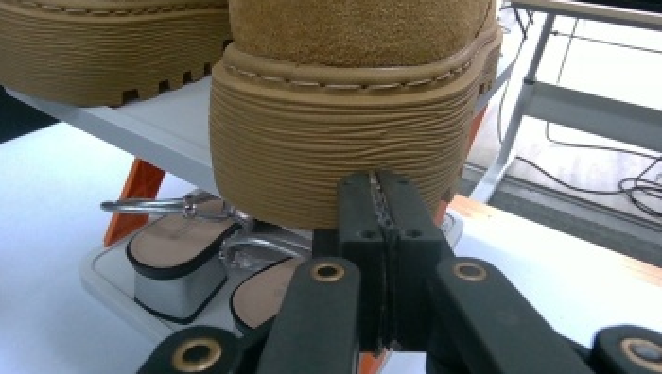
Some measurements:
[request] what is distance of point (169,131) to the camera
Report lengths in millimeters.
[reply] 181 mm
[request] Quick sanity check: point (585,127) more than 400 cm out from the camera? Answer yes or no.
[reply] no
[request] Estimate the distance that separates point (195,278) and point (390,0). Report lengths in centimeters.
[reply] 23.0 cm
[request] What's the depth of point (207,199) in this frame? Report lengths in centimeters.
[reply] 26.7 cm
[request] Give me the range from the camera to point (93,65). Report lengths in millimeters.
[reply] 182 mm
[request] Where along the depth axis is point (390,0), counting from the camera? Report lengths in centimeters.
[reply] 11.5 cm
